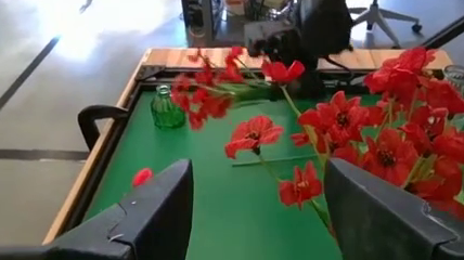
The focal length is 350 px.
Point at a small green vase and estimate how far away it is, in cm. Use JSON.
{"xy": [166, 112], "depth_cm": 68.4}
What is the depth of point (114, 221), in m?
0.067
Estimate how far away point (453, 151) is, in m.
0.188
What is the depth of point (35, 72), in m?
2.483
